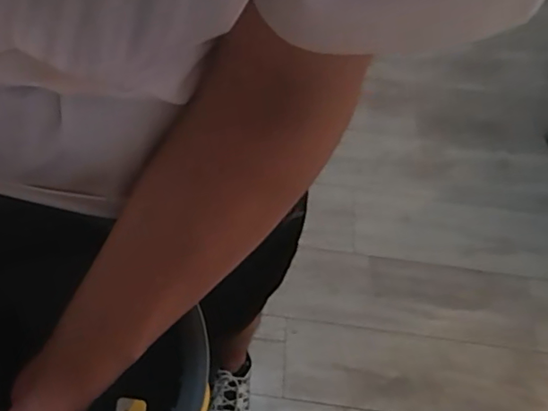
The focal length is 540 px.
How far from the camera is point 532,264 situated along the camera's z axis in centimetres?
152.0

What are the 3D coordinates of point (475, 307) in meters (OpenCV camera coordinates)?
(0.452, 0.251, 1.404)

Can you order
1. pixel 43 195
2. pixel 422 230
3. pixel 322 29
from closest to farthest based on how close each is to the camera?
pixel 322 29
pixel 43 195
pixel 422 230

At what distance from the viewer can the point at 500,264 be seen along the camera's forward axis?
1.503 m

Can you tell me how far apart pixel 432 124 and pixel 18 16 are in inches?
67.62

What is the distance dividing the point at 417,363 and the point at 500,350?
18.8 cm

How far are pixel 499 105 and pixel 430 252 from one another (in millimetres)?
565

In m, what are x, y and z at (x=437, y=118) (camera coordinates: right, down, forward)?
(0.452, -0.238, 1.828)

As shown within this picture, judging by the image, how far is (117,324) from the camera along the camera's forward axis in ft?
1.090

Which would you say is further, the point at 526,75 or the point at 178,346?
the point at 526,75

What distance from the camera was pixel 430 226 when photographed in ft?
5.104

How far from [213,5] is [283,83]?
0.304 feet

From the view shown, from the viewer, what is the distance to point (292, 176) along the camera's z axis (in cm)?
29.6

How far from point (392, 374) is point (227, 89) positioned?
44.98 inches

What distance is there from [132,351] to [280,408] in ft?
3.098

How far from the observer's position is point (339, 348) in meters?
1.314

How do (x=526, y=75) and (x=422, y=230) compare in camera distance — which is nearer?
(x=422, y=230)

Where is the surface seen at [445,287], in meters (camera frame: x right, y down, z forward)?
(0.393, 0.209, 1.429)

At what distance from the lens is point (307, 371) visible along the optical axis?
126.4 cm

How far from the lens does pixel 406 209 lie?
1583 mm

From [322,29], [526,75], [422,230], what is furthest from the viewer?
[526,75]

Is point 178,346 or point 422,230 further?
point 422,230

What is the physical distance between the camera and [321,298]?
1.389 m
